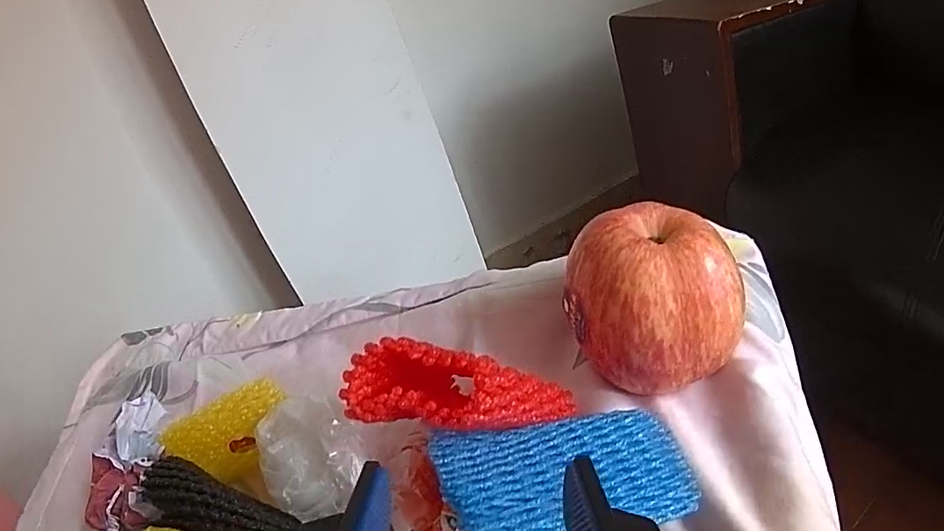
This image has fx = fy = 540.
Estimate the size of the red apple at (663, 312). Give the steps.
Actual size: about 8.1 cm
Edge pixels: (630, 204), (687, 389)
Apparent size = sqrt((687 - 630)^2 + (389 - 204)^2) = 194 px
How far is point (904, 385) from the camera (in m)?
0.461
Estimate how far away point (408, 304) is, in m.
0.316
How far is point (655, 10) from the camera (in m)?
0.570
